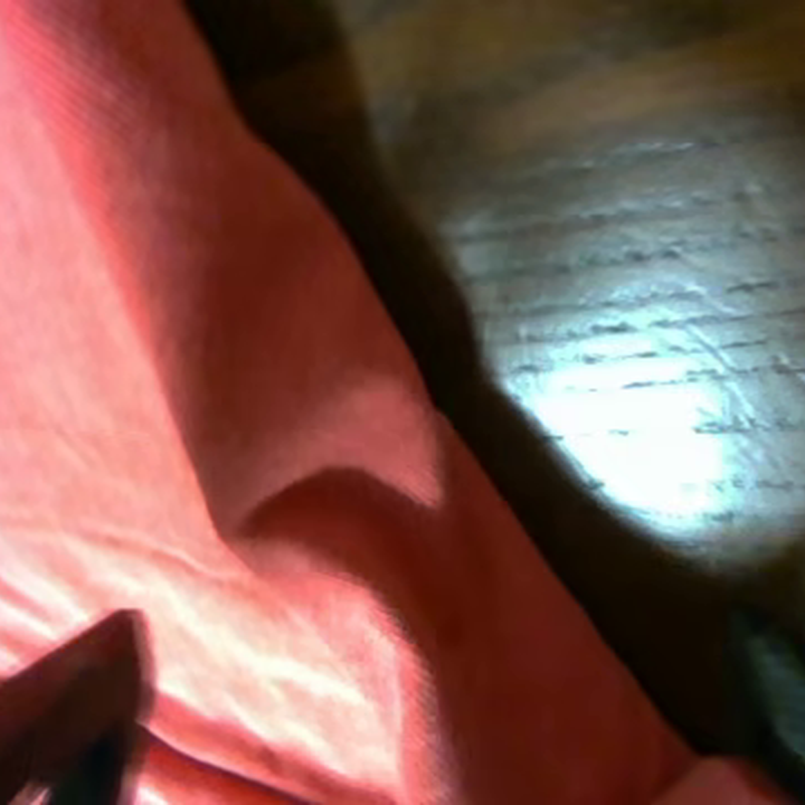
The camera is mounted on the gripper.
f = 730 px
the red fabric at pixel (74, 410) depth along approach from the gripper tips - 4.2 cm
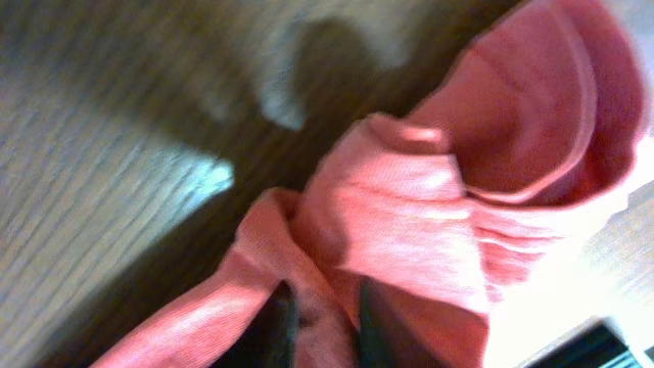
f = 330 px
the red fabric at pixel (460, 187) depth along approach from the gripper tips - 0.5 cm
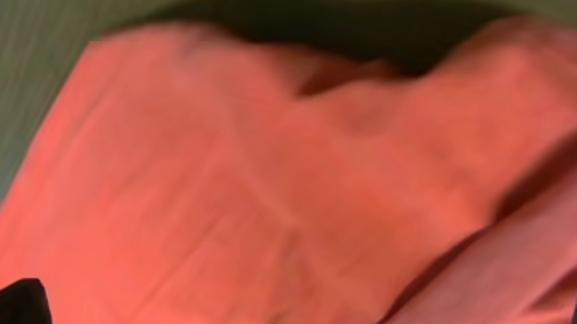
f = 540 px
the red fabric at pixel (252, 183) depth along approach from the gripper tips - 18.0 cm
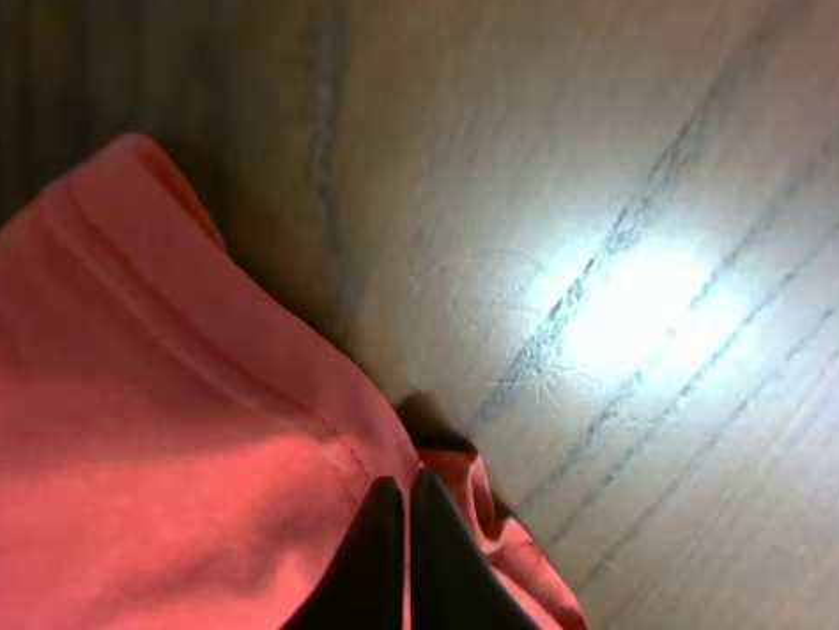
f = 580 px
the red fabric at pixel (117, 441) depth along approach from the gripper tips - 1.5 cm
